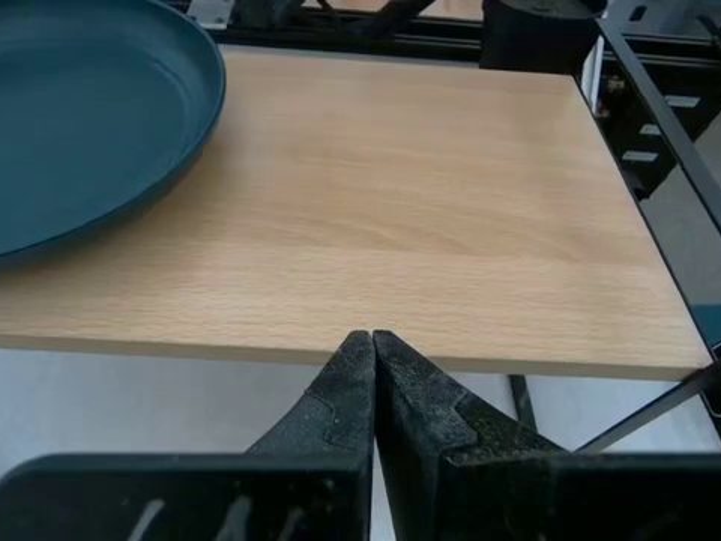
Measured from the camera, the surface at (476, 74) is 12.0 inches away.
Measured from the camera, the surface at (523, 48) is 18.9 inches away.
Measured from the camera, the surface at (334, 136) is 10.1 inches away.
